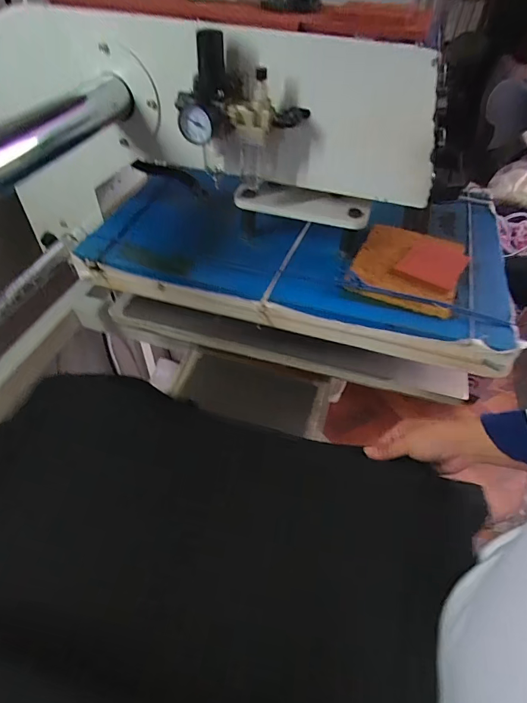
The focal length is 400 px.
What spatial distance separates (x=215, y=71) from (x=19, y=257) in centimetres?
56.9

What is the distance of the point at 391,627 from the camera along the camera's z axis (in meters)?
0.408

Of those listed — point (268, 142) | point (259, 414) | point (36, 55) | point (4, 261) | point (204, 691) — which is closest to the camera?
point (204, 691)

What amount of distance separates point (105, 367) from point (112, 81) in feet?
2.519

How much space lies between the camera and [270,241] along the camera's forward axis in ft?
2.097

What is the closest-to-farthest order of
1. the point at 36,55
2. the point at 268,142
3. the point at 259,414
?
the point at 268,142, the point at 36,55, the point at 259,414

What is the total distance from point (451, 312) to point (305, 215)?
22.8 centimetres

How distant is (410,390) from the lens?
24.36 inches

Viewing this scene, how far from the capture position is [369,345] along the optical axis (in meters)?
0.532

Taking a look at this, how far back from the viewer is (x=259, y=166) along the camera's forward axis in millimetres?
497

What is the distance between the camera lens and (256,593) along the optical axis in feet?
1.421

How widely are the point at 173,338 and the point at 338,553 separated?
421 mm

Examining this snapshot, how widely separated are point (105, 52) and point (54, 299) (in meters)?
0.498

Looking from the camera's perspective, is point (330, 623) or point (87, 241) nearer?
point (330, 623)

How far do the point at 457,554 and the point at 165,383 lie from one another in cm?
96.4

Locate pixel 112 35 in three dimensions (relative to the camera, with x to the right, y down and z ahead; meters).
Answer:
(-0.173, -0.363, 0.460)

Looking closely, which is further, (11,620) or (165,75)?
(165,75)

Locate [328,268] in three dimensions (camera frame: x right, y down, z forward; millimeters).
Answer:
(89, -114, 551)

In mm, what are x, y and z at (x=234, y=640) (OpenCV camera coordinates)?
(-30, 295, 409)

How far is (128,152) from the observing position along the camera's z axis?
22.65 inches

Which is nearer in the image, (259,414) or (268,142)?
(268,142)

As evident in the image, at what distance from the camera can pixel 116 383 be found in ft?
1.980

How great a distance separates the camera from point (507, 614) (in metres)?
0.262
